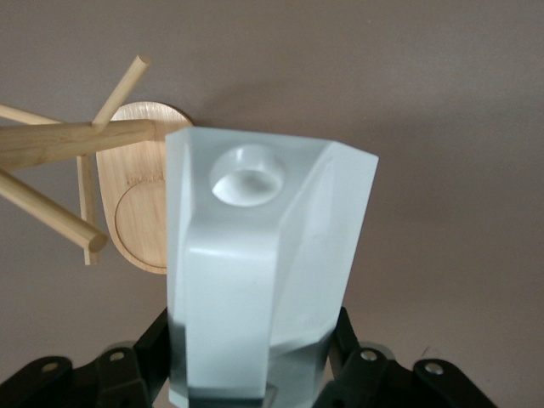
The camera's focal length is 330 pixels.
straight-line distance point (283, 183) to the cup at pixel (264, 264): 3.2 cm
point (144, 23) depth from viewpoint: 36.4 cm
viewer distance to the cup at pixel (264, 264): 9.1 cm
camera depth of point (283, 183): 11.1 cm
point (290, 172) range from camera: 11.4 cm
